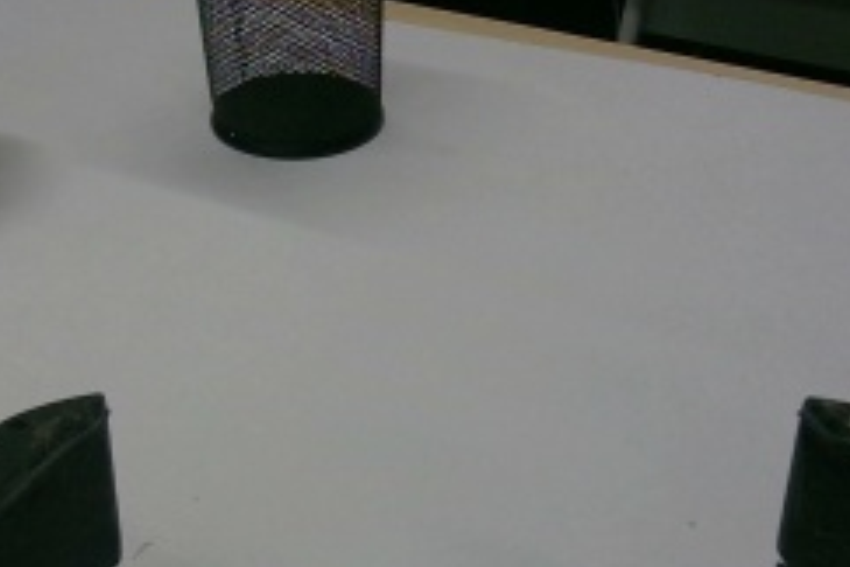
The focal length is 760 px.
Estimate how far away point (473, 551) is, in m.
0.195
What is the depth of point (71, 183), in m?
0.323
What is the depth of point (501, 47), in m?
0.445
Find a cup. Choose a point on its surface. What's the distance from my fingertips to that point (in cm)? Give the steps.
Where the fingertips would meet: at (440, 424), depth ≈ 11.2 cm
Cup: at (292, 12), depth ≈ 30.0 cm
Forward = object depth - fingertip depth = 30.0 - 11.2 = 18.8 cm
Right of the fingertips ≈ -4.4 cm
Down from the fingertips ≈ -15.2 cm
Total distance = √(forward² + right² + down²) = √(18.8² + (-4.4)² + (-15.2)²) = 24.6 cm
